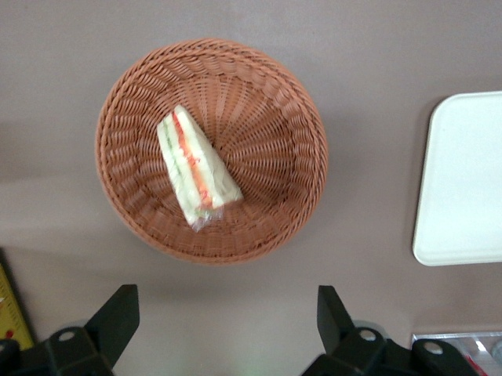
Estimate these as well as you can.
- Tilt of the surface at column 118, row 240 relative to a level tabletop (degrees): 0
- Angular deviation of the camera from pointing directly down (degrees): 21
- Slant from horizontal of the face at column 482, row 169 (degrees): 0
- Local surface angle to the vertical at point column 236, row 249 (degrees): 32
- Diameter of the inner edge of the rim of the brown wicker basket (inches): 10.7
